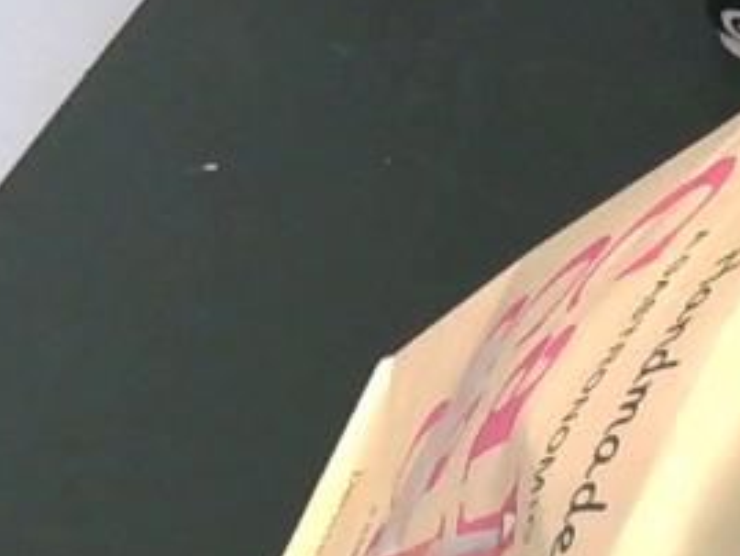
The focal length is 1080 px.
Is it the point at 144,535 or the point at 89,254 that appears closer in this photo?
the point at 144,535

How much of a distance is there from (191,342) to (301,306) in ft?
0.192

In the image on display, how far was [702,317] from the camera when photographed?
108 millimetres

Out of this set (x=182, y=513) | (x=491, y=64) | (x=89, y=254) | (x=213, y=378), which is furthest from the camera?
(x=89, y=254)

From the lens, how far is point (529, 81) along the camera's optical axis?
1.795ft

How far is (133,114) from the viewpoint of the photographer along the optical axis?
0.681 m

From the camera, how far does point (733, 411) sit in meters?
0.095

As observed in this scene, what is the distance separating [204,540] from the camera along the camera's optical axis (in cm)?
45.8

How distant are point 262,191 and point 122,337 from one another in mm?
103

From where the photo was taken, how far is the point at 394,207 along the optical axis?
532mm

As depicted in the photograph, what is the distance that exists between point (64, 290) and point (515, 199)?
0.253 metres

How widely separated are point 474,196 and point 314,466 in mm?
149

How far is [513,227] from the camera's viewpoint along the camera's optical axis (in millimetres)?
490

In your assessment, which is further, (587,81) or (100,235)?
(100,235)

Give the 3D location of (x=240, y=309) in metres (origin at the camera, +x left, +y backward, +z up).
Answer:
(0.060, -0.536, -0.016)

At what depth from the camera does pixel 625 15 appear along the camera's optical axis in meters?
0.547

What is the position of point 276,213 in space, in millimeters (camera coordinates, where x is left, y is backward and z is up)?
(45, -569, 31)

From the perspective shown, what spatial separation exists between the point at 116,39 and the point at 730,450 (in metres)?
0.698

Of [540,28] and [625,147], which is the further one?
[540,28]

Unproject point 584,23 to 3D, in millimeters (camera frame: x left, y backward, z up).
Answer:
(-109, -556, 128)

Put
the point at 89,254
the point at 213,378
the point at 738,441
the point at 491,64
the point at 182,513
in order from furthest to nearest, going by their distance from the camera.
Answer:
1. the point at 89,254
2. the point at 491,64
3. the point at 213,378
4. the point at 182,513
5. the point at 738,441

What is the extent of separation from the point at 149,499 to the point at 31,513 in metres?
0.064

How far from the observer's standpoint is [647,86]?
1.668 ft
